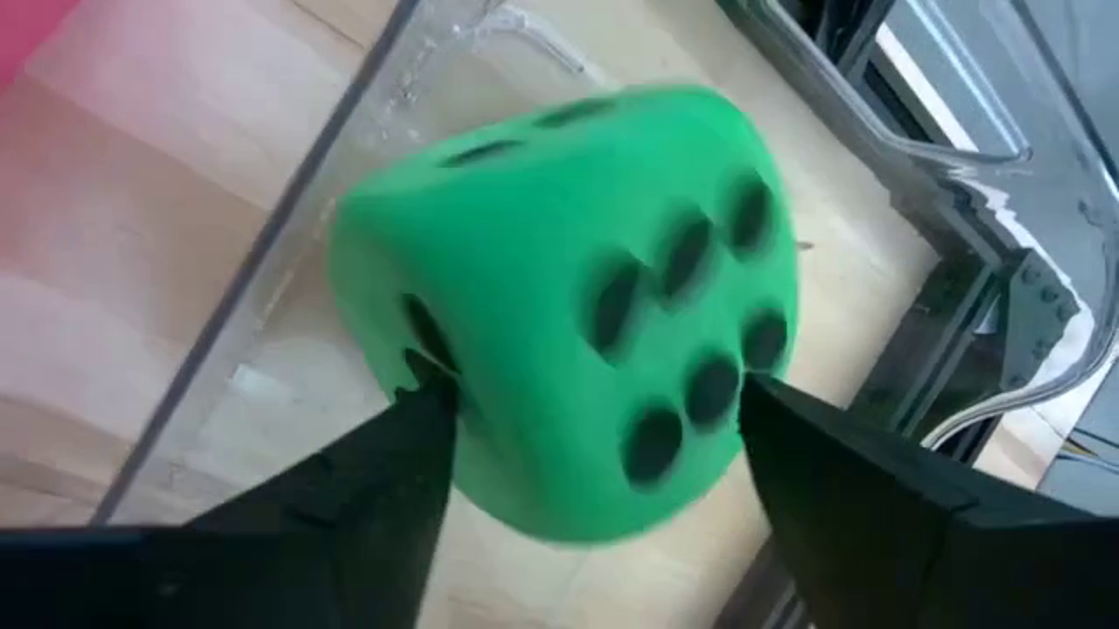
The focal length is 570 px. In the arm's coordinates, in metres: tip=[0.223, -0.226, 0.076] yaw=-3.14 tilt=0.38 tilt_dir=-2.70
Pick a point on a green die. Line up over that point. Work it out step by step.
Green die: pixel (569, 385)
Going straight down, the gripper lands at: (612, 407)
Offset right in the image ≈ -0.013 m
Offset up in the image ≈ 0.010 m
Image right, in the arm's axes = (cos(yaw), sin(yaw)) = (cos(-3.14), sin(-3.14)) = (-1.000, -0.002)
Image up, in the arm's axes = (-sin(yaw), cos(yaw)) = (0.002, -1.000)
Move = offset right × image right + offset up × image up = -0.013 × (-1.000, -0.002) + 0.010 × (0.002, -1.000) = (0.013, -0.010) m
Target = tip + move = (0.223, -0.226) + (0.013, -0.010) = (0.236, -0.236) m
Distance to move = √(0.013² + (-0.010)²) = 0.016 m
Lined up already (within 0.02 m)? 0.016 < 0.02, so yes
